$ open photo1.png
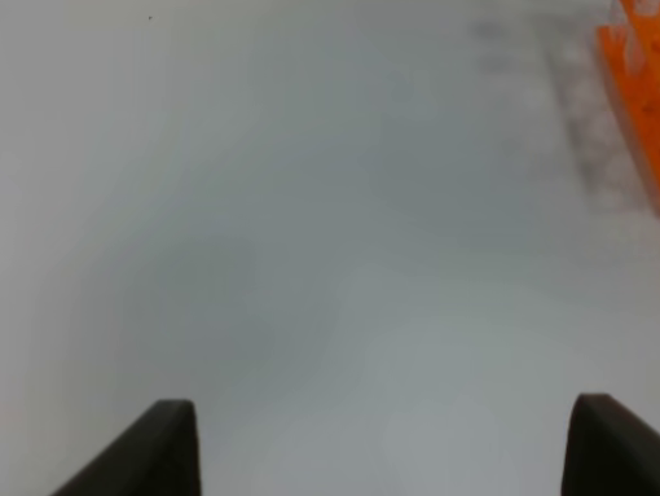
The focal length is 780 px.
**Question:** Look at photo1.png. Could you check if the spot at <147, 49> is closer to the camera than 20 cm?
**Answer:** No.

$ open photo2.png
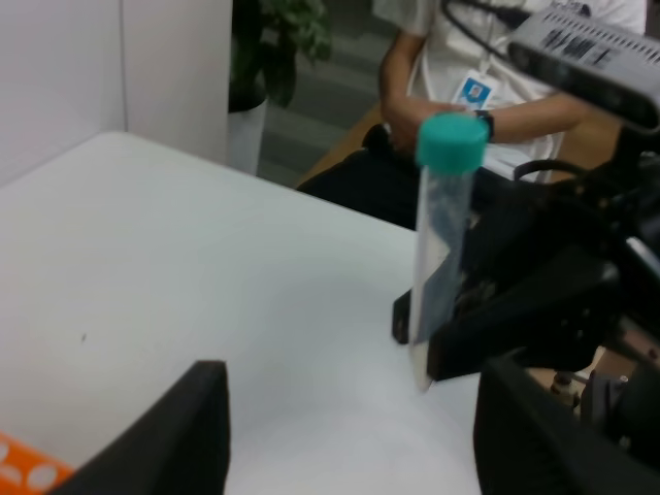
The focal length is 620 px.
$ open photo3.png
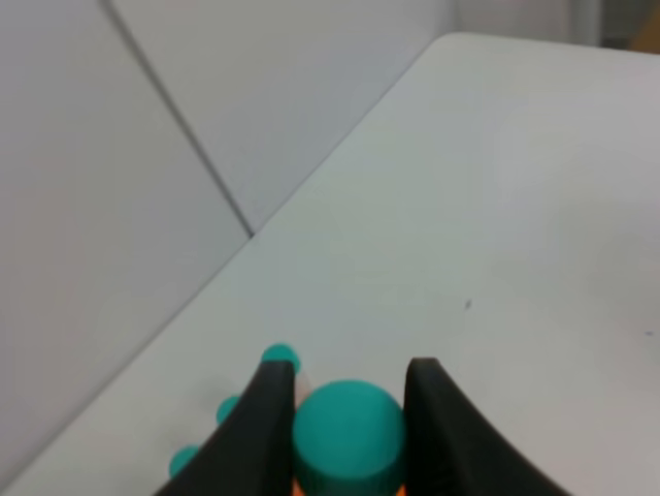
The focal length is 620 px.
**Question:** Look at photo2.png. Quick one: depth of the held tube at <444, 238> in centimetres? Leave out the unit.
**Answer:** 21.2

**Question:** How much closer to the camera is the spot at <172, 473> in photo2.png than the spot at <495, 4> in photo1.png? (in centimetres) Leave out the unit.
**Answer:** 39.7

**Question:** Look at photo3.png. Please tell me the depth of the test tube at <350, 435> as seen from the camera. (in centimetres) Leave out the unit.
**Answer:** 10.7

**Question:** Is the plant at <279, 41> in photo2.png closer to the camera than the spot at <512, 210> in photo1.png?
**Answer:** No.

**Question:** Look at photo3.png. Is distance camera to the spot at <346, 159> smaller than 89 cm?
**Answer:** Yes.

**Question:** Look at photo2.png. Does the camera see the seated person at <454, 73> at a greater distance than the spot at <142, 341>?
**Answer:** Yes.

